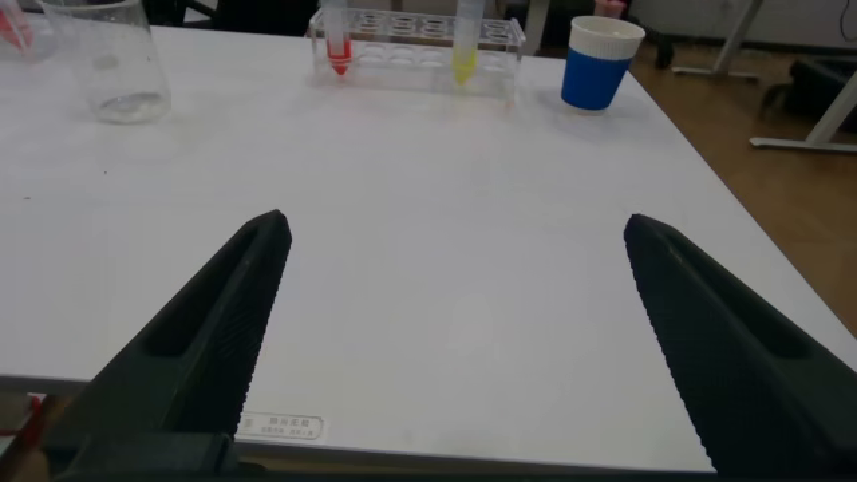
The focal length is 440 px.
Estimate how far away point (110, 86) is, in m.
0.397
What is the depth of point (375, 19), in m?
0.518
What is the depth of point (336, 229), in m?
0.334
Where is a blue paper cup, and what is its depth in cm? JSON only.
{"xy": [605, 40], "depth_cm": 44.4}
